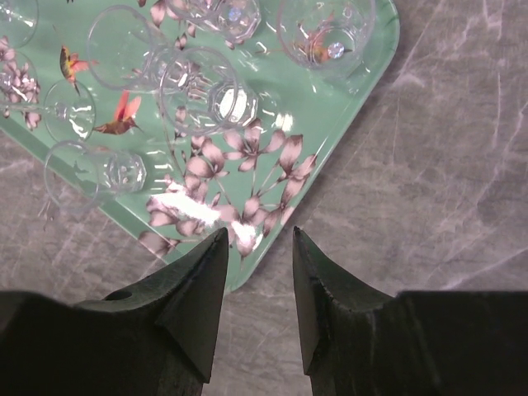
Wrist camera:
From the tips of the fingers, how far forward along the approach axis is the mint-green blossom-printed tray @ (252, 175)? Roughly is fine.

13 centimetres

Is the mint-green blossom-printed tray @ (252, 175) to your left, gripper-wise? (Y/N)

Y

